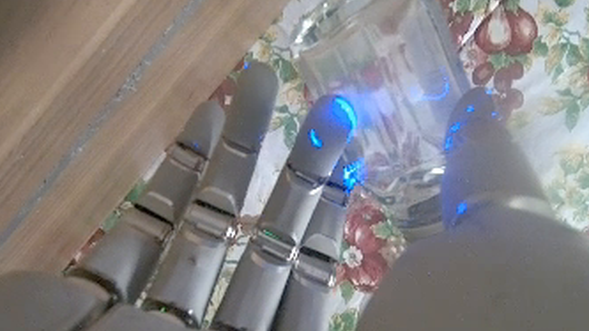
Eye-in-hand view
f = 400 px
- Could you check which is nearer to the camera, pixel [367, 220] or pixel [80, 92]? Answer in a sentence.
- Of pixel [80, 92] and pixel [367, 220], the one nearer the lens is pixel [80, 92].
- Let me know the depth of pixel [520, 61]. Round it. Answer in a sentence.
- The camera is separated from pixel [520, 61] by 62 centimeters.
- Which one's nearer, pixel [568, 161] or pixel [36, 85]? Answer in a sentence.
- In this photo, of pixel [568, 161] and pixel [36, 85], the one closer to the camera is pixel [36, 85].
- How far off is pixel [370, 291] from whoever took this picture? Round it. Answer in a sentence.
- From the look of it, pixel [370, 291] is 60 centimeters from the camera.
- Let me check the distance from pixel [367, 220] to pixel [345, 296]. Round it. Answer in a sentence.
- Going straight from pixel [367, 220] to pixel [345, 296] covers 12 centimeters.
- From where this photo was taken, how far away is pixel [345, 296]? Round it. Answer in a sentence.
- From the look of it, pixel [345, 296] is 60 centimeters from the camera.
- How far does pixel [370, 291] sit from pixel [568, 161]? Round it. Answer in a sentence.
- Between pixel [568, 161] and pixel [370, 291], the distance is 35 centimeters.
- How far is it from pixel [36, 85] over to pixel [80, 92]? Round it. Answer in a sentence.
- Pixel [36, 85] and pixel [80, 92] sit about 5 centimeters from each other.
